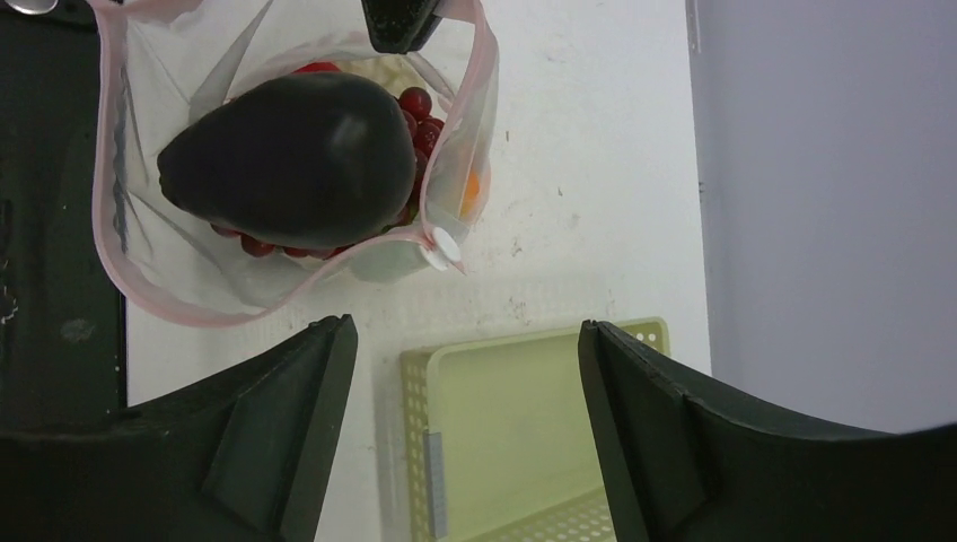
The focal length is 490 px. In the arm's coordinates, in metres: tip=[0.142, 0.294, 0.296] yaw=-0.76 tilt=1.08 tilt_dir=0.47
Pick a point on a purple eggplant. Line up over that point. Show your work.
Purple eggplant: at (287, 168)
Spot straight below the gripper: (276, 326)
Offset right in the image ≈ -0.041 m (measured in the arm's xy plane; from this camera angle, the point appears right of the landing spot)
Offset up in the image ≈ 0.060 m
Image right, in the arm's axes = (cos(yaw), sin(yaw)) = (cos(-0.76), sin(-0.76)) = (0.725, -0.689)
Image up, in the arm's axes = (-sin(yaw), cos(yaw)) = (0.689, 0.725)
Move = offset right · image right + offset up · image up = -0.041 · (0.725, -0.689) + 0.060 · (0.689, 0.725) = (0.012, 0.072) m
New position = tip + move = (0.142, 0.294) + (0.012, 0.072) = (0.154, 0.366) m
Distance to move = √(0.012² + 0.072²) = 0.073 m
Already lined up (within 0.02 m)? 0.073 ≥ 0.02, so no
